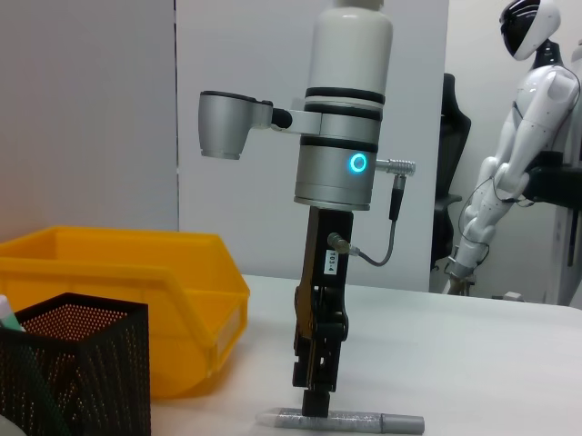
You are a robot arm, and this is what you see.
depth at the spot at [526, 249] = 264.1 cm
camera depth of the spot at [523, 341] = 62.4 cm
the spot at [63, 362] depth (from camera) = 33.0 cm
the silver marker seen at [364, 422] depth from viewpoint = 43.1 cm
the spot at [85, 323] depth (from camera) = 40.7 cm
